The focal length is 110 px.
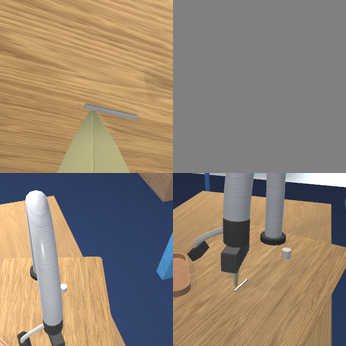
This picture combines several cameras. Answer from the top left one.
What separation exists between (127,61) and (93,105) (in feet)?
0.186

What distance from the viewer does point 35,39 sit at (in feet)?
0.280

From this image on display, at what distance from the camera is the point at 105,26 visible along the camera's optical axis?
0.077 meters

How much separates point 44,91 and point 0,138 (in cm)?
11.9

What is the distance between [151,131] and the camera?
0.465ft

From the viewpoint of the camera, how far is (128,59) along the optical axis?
8.9 centimetres

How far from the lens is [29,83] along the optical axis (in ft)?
0.355

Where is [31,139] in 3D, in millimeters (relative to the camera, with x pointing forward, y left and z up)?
(165, 78, -75)

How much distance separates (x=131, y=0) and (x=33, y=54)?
79 mm

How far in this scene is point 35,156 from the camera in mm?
196

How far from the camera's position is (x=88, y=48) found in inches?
3.39

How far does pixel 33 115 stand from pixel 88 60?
0.094 meters

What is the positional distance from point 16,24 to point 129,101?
4.55 inches

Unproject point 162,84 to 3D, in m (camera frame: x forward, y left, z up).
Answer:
(0.101, -0.071, 0.002)

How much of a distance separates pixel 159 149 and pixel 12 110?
212 mm

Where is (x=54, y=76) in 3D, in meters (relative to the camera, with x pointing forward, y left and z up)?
(0.103, 0.028, 0.009)

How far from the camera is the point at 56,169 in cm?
22.6

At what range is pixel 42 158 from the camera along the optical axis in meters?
0.199
